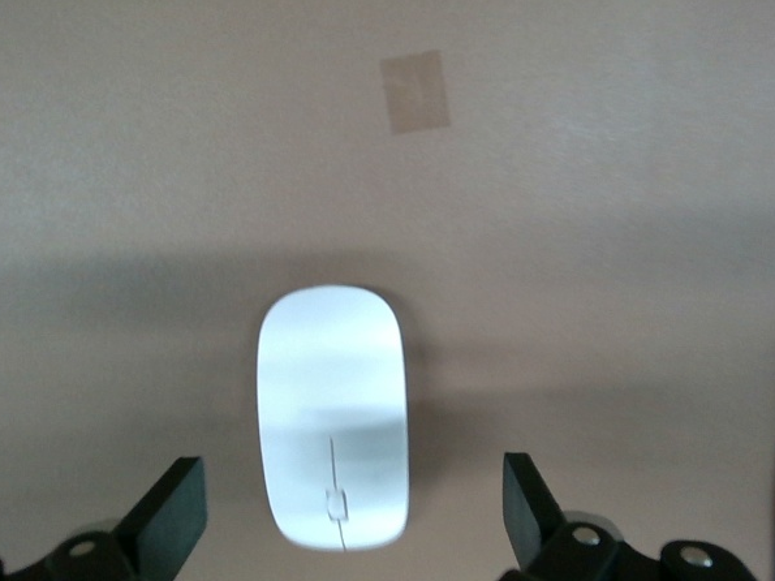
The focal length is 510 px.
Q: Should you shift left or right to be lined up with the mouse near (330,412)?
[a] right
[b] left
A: b
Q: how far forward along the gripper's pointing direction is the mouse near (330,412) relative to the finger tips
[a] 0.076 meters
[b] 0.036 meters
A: b
